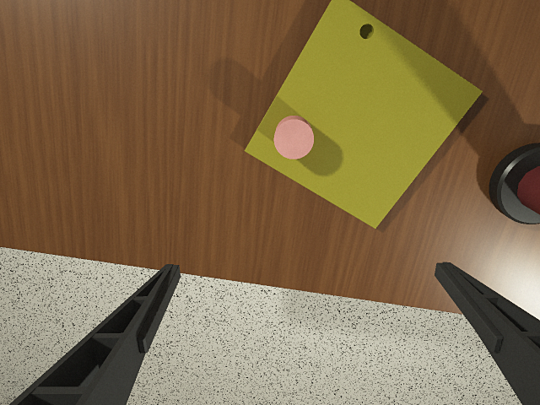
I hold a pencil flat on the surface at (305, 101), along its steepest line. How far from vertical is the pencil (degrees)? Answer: 90°
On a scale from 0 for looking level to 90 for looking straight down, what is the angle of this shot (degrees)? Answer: 70°
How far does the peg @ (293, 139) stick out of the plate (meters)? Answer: 0.03 metres
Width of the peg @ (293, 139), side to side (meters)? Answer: 0.04 metres
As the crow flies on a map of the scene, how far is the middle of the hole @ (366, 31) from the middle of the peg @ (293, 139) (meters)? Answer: 0.12 metres
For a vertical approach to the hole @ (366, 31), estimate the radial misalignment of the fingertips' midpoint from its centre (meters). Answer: 0.12 metres
